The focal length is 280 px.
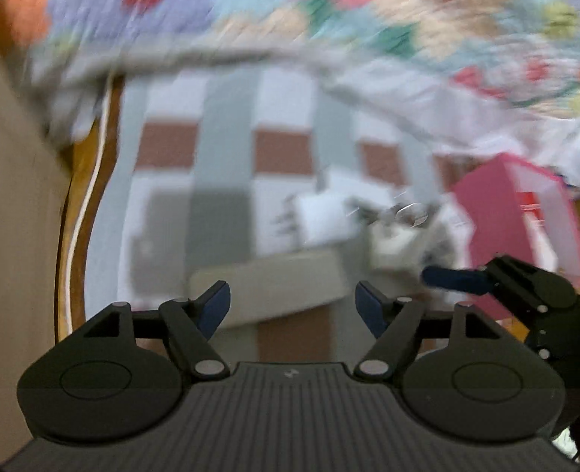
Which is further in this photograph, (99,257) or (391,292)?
(391,292)

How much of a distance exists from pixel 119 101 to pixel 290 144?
0.21m

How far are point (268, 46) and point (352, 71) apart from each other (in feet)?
0.37

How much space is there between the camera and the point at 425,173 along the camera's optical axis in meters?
0.36

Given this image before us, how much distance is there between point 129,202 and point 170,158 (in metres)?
0.07

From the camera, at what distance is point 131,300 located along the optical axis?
0.22 metres

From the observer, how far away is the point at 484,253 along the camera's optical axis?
0.30 m

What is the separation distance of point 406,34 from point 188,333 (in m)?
0.36

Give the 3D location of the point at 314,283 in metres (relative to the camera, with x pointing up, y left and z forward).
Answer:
(-0.043, -0.023, 0.255)

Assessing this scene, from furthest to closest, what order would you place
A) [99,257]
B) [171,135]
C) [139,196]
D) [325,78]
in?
[325,78] > [171,135] > [139,196] > [99,257]

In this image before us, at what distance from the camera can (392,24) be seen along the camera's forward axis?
0.24 m

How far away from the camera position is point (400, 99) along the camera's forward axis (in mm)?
322

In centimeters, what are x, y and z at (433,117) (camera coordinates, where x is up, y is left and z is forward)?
(16.8, -20.8, 34.1)

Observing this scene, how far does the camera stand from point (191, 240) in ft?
0.84

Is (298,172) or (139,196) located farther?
(298,172)

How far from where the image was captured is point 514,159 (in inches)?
11.07

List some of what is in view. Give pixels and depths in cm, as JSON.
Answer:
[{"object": "checked cloth", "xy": [279, 154], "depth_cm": 31.0}, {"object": "flat beige box", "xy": [271, 289], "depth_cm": 24.3}, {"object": "white box", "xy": [323, 218], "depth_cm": 26.3}, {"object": "pink box", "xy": [511, 214], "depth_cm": 25.7}]

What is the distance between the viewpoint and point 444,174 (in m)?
0.37
